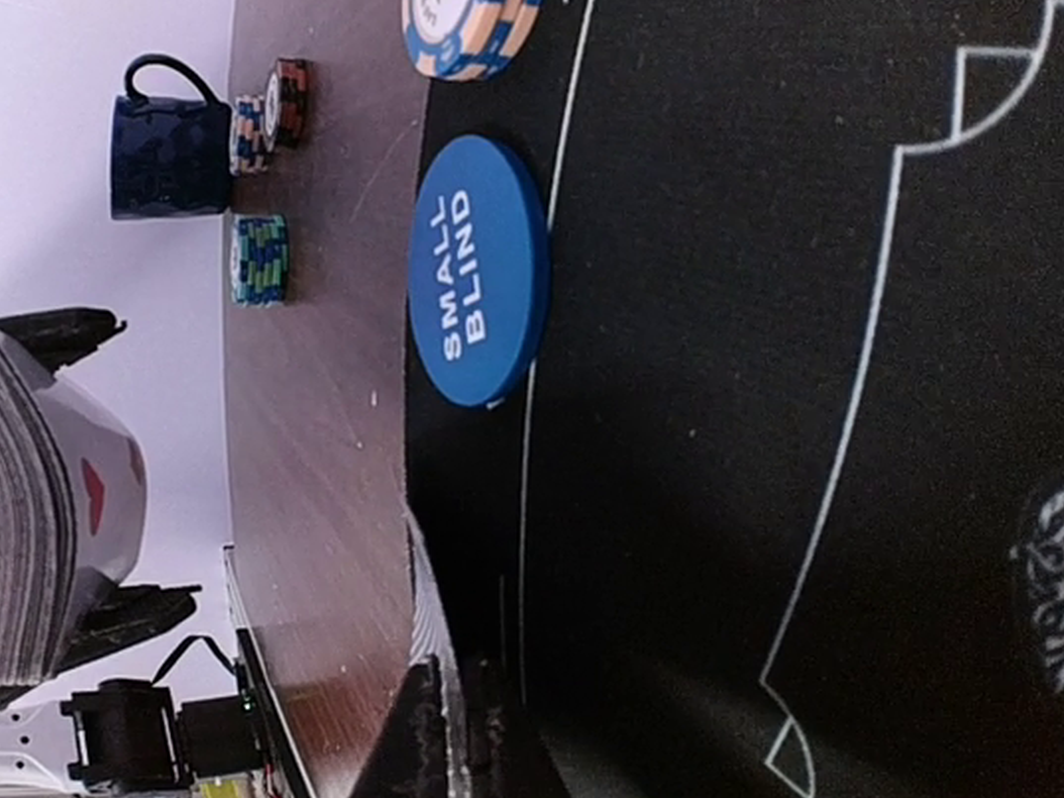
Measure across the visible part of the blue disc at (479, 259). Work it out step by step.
Real size ~ 4.6 cm
Opposite edges: (479, 137), (479, 404)
Size in pixels = 404 - 137 = 267 px
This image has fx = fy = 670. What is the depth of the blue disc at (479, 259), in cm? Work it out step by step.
Distance = focal length * real size / size in pixels = 670 * 4.6 / 267 = 11.5 cm
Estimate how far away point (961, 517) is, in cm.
4.4
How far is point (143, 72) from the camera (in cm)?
47.5
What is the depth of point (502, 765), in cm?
6.4
